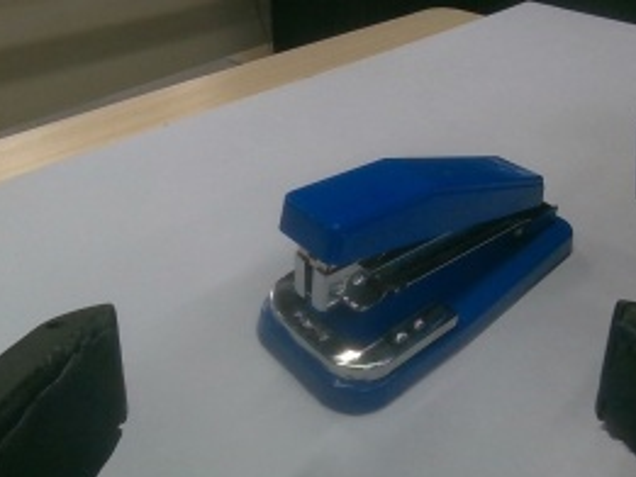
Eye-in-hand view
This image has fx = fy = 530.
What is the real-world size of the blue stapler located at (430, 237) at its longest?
11.4 centimetres
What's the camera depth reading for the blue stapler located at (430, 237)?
16.7 centimetres
